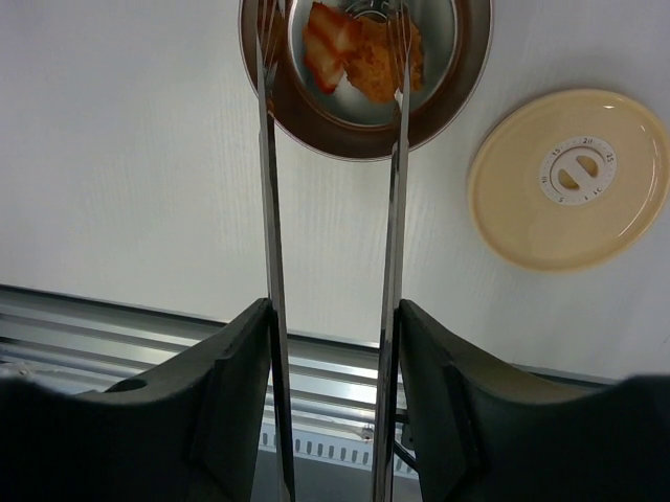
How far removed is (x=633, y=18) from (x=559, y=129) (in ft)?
0.209

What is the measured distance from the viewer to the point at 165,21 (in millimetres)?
251

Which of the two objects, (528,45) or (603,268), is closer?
(528,45)

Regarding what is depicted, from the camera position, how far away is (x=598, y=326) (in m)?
0.299

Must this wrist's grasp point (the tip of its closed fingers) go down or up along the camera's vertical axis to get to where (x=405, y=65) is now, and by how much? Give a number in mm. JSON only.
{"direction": "up", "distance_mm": 114}

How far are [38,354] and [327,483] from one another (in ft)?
1.049

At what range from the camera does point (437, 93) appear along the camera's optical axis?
229 mm

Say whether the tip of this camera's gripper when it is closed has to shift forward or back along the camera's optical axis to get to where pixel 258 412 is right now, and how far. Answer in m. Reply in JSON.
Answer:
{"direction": "back", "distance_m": 0.029}

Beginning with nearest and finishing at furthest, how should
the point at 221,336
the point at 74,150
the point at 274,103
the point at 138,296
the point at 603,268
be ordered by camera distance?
the point at 221,336 < the point at 274,103 < the point at 603,268 < the point at 74,150 < the point at 138,296

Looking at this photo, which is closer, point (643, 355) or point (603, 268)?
point (603, 268)

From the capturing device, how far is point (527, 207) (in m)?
0.259

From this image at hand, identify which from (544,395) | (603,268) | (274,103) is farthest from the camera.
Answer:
(603,268)

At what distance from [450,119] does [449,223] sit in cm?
10.1

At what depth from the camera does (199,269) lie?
32.9cm

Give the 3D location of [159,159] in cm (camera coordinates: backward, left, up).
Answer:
(-29.3, 12.9, 6.9)

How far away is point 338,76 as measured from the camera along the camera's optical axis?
213 millimetres

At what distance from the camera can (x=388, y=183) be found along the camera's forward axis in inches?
10.84

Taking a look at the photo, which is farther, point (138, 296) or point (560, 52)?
point (138, 296)

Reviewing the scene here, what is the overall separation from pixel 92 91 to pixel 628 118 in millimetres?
337

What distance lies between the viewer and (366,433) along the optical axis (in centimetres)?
38.1

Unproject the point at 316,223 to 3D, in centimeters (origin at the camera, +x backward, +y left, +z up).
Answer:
(-29.6, 1.6, 2.3)

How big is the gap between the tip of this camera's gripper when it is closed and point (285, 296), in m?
0.184

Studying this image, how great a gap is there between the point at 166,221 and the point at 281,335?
8.12 inches

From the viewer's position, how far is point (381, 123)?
256 mm

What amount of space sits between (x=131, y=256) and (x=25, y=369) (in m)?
0.208

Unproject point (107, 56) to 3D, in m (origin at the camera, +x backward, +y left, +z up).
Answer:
(-0.266, 0.152, 0.130)

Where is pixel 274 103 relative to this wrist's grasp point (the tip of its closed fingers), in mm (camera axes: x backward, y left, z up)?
(-70, 33, 101)
